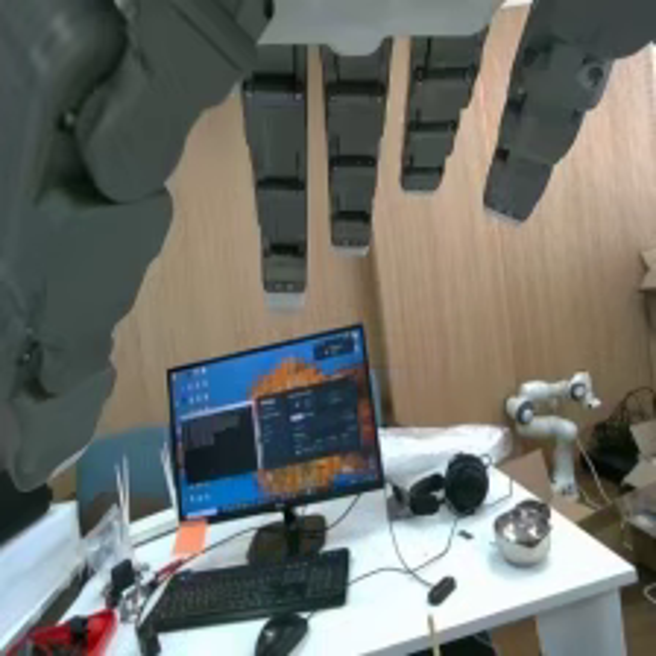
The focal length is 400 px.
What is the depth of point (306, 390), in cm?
105.5
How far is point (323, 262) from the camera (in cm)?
275.5
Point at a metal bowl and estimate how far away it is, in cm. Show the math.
Position in the image: (522, 534)
Opposite edges: (496, 534), (549, 534)
Size in pixels = 549 − 496 = 53 px
True size ≈ 9.9 cm
Distance from the camera = focal length × true size ÷ size in pixels = 400 × 9.9 ÷ 53 = 74.7 cm
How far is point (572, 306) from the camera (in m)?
2.750
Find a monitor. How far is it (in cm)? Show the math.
Position in the image: (279, 426)
Opposite edges: (173, 445), (374, 407)
Size in pixels = √((374 − 173)² + (445 − 407)²) = 205 px
True size ≈ 54.2 cm
Distance from the camera = focal length × true size ÷ size in pixels = 400 × 54.2 ÷ 205 = 105.8 cm
